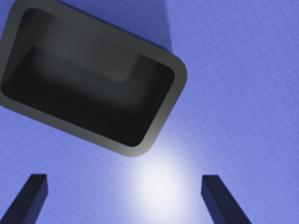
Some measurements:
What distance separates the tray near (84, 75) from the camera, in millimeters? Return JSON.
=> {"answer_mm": 165}
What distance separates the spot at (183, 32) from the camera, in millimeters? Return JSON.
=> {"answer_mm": 164}
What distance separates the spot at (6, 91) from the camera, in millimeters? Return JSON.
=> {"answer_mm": 133}
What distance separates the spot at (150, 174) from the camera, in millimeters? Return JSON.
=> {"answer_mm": 214}
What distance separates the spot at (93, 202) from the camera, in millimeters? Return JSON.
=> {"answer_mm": 221}
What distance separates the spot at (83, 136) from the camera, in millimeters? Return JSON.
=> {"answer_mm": 148}
